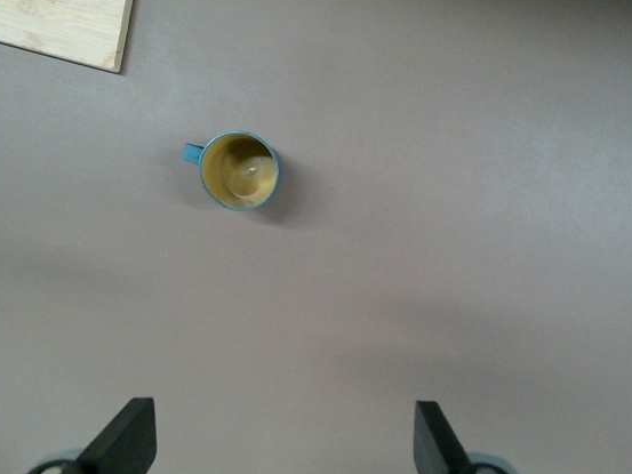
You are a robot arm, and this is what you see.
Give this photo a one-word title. Mug
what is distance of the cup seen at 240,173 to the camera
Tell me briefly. 557 mm or so.
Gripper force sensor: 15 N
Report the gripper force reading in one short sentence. The gripper force reading is 15 N.
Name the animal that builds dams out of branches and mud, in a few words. The beaver
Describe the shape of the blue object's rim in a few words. Round, like a circle
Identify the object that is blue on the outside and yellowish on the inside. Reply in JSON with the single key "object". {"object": "mug"}
